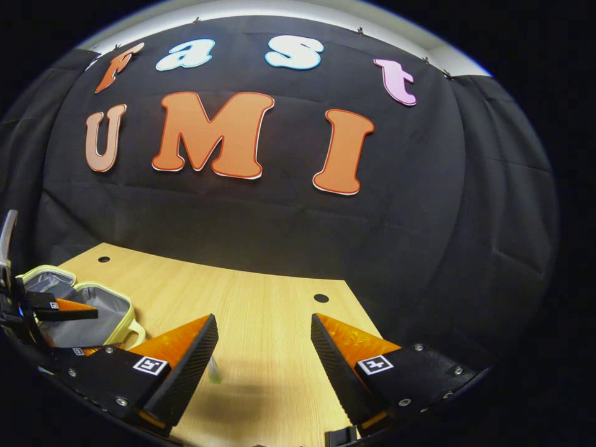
> How far does the spot at pixel <282, 158> lie from the point of view of this shot? Measure in centimetres. Format: JSON
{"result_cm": 53.6}
> Which has the lower depth value, the spot at pixel <395, 153> or the spot at pixel <245, 102>? Format: JSON
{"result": "spot at pixel <245, 102>"}
> For this image, determine the depth of the spot at pixel <400, 152>. Measure in centimetres. Format: JSON
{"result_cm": 56.0}
> How far does the camera sit from the spot at pixel <231, 185>? Measure in centimetres. Format: JSON
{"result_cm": 54.7}
> Quick one: depth of the spot at pixel <129, 300>? Measure in centimetres. Format: JSON
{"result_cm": 29.7}
> At what distance from the camera does the spot at pixel <146, 209> appear? Measure in centimetres. Format: JSON
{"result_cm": 53.4}
> From the spot at pixel <146, 209>, how far is the spot at pixel <400, 152>? Measure in centimetres. Format: JSON
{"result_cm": 88.4}
